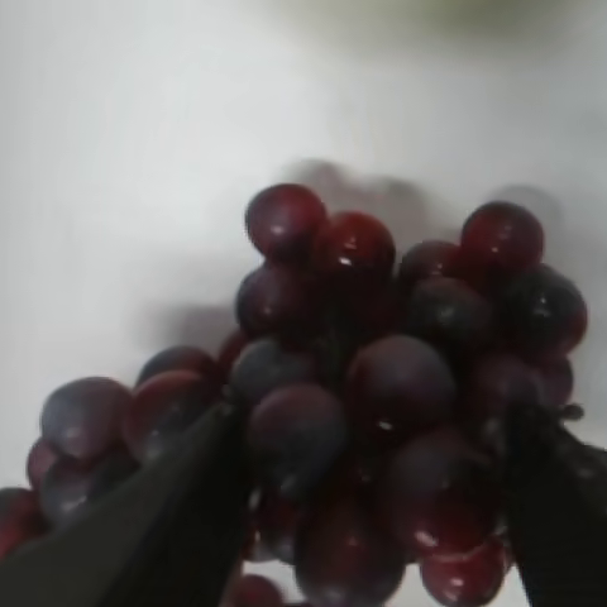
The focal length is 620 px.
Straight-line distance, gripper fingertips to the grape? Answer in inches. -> 0.8
